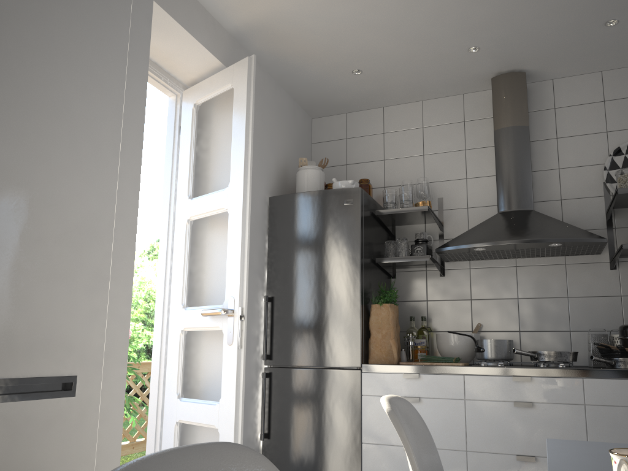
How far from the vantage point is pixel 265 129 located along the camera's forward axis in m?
3.25

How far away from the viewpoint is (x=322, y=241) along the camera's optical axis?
9.90 ft

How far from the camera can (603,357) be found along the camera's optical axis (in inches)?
106

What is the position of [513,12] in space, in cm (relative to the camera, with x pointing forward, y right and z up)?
(271, 99, 122)

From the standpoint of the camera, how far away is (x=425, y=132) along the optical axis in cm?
361

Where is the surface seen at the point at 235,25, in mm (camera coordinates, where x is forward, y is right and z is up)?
(2845, -413, 1211)

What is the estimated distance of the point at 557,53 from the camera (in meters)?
3.07

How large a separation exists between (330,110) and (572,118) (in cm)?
155

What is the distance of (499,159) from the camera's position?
3188 mm

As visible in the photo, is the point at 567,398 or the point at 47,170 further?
the point at 567,398

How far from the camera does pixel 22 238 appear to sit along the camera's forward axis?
1.08m

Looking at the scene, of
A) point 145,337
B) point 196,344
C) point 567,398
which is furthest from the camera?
point 145,337

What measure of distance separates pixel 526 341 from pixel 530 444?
81 cm

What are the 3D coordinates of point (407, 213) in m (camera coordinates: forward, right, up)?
(3.24, 0.56, 0.26)

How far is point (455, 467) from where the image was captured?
2582 mm

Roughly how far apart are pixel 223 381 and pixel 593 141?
2517 millimetres

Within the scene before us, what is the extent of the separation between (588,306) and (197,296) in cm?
217

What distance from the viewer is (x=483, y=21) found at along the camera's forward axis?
9.12 feet

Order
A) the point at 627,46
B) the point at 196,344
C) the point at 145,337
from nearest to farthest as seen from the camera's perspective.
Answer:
the point at 196,344
the point at 627,46
the point at 145,337

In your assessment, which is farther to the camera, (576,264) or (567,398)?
(576,264)

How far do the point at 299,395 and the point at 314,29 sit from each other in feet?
6.40

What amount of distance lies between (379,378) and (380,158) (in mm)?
1587

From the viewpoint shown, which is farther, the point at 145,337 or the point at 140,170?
the point at 145,337
